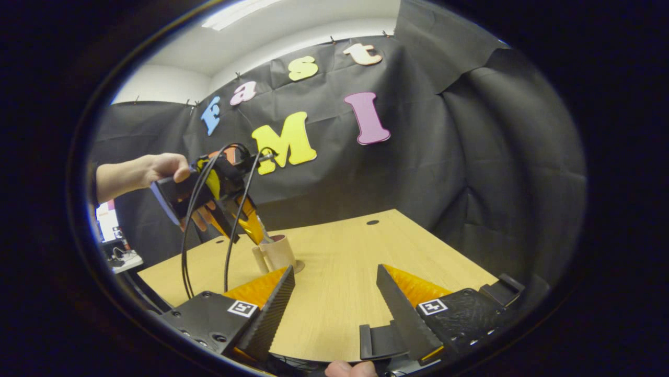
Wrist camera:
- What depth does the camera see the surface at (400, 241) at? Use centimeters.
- about 41.7 centimeters
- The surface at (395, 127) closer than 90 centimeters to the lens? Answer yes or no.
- yes
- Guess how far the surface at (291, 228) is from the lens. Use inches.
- about 33.0 inches
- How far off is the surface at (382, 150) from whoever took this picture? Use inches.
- about 28.0 inches
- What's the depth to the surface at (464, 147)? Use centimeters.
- about 56.3 centimeters
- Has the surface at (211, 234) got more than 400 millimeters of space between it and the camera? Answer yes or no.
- yes
